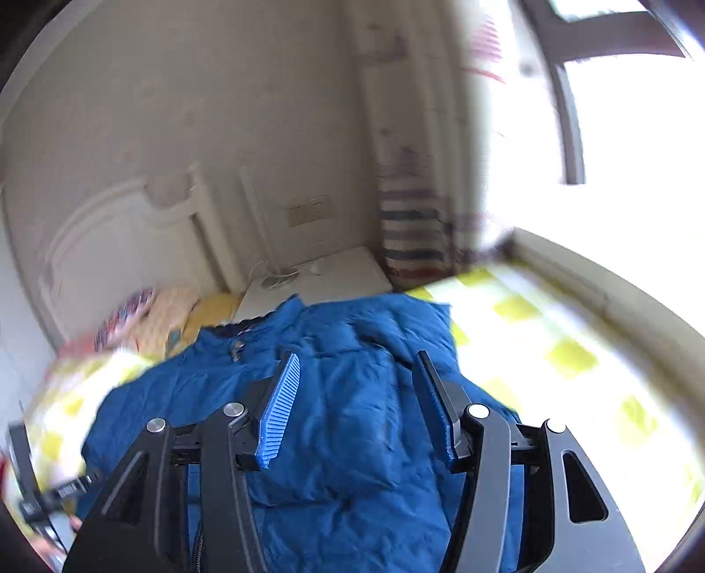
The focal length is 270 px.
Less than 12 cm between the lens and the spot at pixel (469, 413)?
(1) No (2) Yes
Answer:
(2)
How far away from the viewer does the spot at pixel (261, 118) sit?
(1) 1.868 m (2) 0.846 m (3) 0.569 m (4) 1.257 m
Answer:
(2)
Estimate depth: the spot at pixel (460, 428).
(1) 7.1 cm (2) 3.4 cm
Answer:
(1)
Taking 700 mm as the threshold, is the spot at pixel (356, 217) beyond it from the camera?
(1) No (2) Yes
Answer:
(2)
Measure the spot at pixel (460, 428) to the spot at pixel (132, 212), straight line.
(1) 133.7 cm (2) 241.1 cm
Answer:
(1)
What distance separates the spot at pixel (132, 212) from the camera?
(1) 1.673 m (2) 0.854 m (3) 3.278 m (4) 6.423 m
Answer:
(2)
